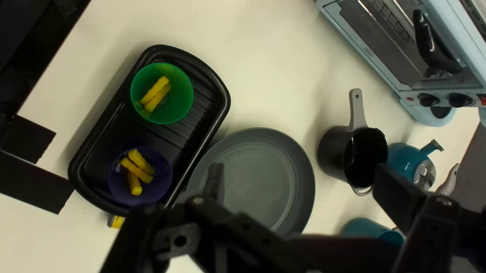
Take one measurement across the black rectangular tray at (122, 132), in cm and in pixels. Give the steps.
Actual size ≈ 15.2 cm
Opposite edges: (107, 106), (196, 164)
Size in pixels = √((196 − 107)² + (164 − 106)²) = 106 px
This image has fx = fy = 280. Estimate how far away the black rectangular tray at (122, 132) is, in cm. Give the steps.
Depth = focal length × actual size ÷ size in pixels = 280 × 15.2 ÷ 106 = 40.2 cm
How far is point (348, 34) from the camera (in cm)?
51.2
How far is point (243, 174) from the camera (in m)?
0.500
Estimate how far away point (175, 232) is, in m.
0.112
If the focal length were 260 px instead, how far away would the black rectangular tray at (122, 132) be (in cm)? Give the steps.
Depth = focal length × actual size ÷ size in pixels = 260 × 15.2 ÷ 106 = 37.3 cm
